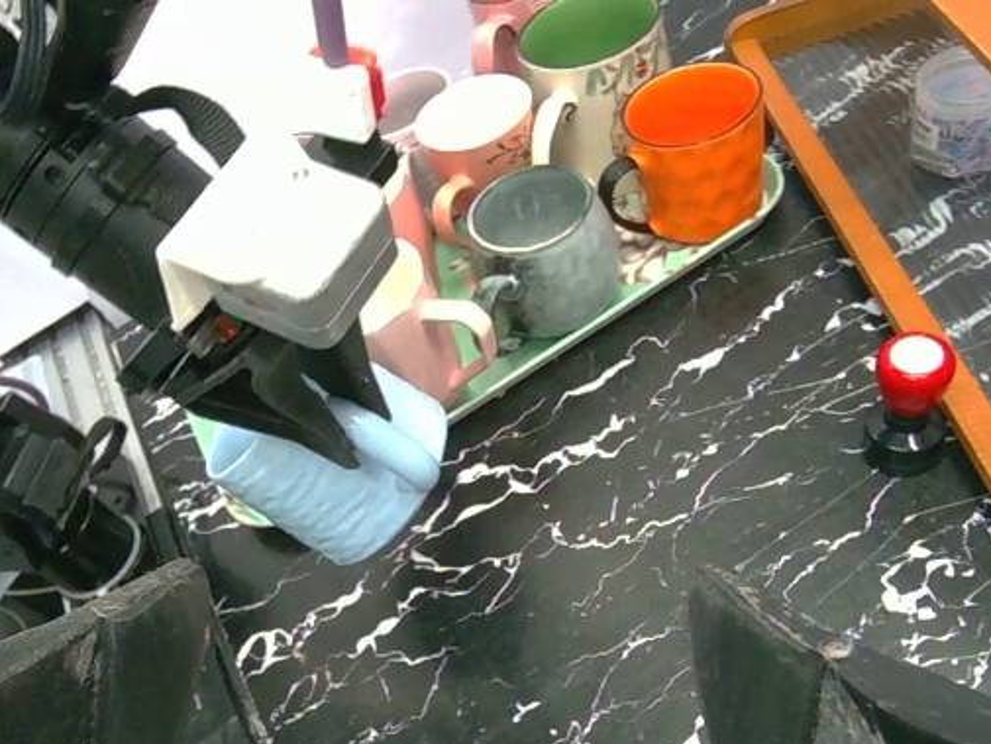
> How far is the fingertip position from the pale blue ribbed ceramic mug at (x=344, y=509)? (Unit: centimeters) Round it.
26
